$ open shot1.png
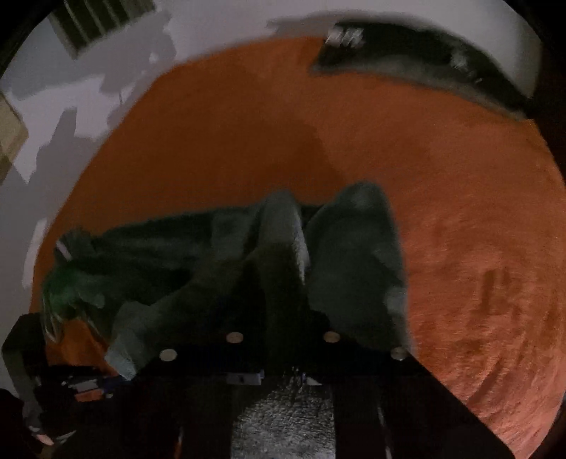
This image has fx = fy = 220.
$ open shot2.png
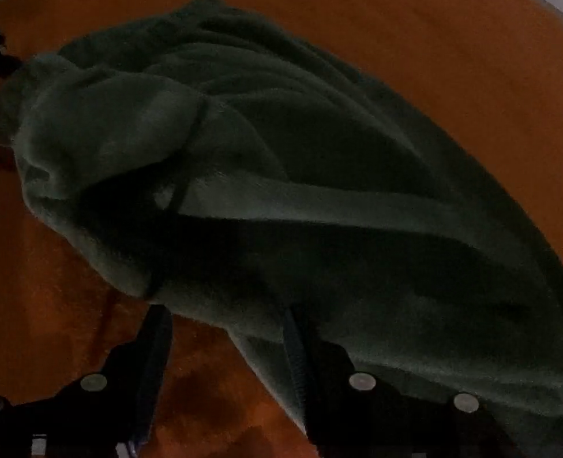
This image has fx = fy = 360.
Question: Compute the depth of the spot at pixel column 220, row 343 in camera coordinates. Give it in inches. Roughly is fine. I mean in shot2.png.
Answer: Estimated at 7 inches.

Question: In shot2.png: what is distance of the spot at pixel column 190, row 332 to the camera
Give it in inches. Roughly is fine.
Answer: Roughly 7 inches from the viewpoint.

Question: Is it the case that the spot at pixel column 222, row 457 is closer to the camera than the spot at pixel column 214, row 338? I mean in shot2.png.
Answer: yep

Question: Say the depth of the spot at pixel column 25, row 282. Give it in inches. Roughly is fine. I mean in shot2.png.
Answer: I'd estimate 7 inches.

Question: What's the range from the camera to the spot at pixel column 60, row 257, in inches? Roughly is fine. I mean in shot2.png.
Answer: The depth is 8 inches.

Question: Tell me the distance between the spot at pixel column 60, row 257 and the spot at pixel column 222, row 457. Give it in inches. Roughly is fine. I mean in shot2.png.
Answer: They're about 6 inches apart.

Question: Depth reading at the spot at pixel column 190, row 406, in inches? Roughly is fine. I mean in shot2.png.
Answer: That's 7 inches.

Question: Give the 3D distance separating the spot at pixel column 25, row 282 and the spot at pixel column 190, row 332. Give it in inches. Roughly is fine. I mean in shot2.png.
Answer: 5 inches or so.

